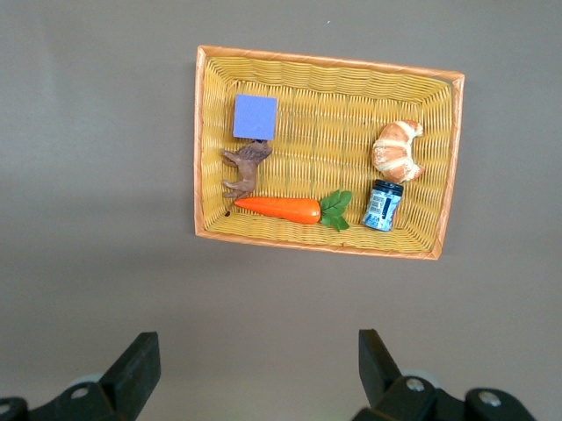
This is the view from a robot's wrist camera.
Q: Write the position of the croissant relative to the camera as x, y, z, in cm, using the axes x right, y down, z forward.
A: [16.8, -8.7, 52.7]
